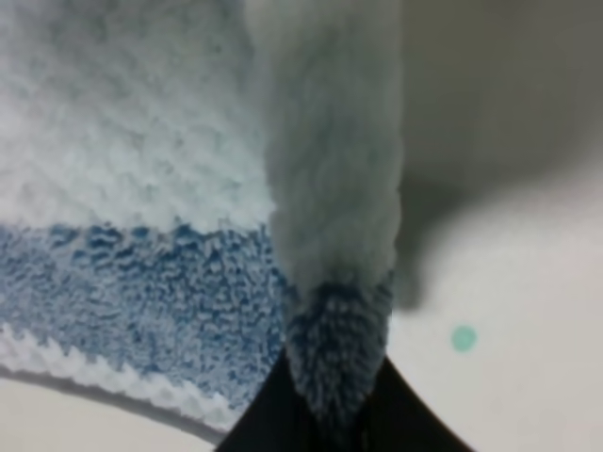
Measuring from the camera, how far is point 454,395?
0.541ft

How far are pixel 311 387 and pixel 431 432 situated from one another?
21 millimetres

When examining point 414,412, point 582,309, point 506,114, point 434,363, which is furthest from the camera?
point 434,363

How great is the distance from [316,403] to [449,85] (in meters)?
0.064

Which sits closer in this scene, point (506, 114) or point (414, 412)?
point (414, 412)

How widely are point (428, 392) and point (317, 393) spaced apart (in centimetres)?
8.4

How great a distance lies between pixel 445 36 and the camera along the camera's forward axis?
0.344 feet

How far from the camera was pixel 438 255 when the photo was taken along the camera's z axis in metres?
0.136

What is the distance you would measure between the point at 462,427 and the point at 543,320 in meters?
0.050

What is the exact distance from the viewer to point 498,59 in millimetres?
105

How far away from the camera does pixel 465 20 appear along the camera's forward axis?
0.335ft

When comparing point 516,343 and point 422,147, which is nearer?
point 422,147

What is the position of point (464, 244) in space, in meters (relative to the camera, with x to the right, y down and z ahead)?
(0.036, 0.003, 0.133)

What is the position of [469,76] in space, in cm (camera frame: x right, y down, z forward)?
(3.1, -2.9, 10.8)

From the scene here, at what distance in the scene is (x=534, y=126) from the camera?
111 millimetres

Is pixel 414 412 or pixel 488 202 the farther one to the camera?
pixel 488 202

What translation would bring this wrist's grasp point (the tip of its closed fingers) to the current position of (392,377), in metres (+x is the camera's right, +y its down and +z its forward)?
(0.011, -0.005, -0.026)

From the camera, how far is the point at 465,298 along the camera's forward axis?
143mm

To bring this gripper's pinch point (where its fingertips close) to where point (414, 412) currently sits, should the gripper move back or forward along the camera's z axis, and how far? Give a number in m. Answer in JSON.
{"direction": "back", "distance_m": 0.036}

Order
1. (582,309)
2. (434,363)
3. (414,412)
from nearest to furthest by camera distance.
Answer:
(414,412) → (582,309) → (434,363)

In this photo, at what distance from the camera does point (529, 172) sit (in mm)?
117

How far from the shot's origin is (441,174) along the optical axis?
4.83 inches

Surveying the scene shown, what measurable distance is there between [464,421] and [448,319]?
0.041 m

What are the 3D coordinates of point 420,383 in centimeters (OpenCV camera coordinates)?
(3.3, 4.4, 16.6)

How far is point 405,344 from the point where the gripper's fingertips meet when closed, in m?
0.042

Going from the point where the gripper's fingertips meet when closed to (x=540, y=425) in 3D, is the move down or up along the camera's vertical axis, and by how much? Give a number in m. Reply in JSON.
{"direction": "down", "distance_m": 0.025}

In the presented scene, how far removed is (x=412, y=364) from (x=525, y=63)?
3.54 inches
